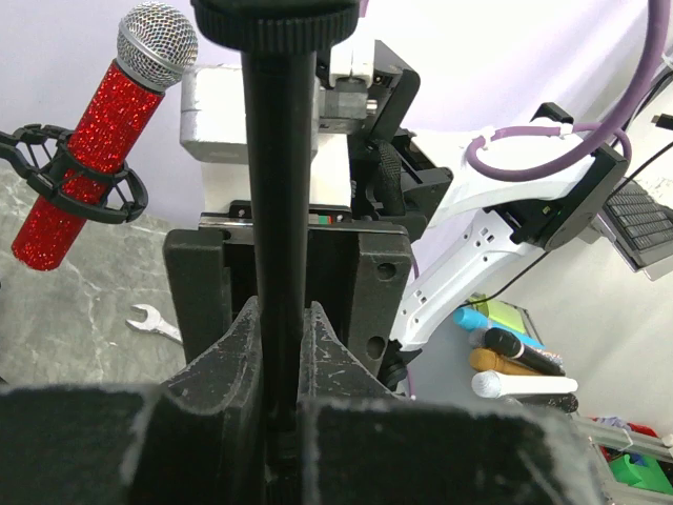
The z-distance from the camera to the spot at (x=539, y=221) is 0.456 meters.
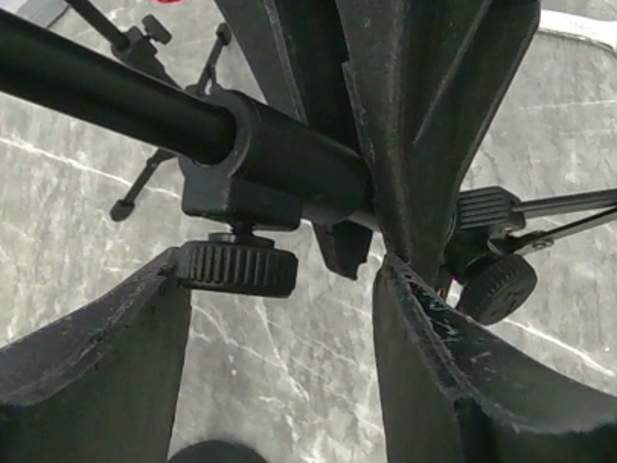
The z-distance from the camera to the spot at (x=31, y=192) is 0.612 meters.
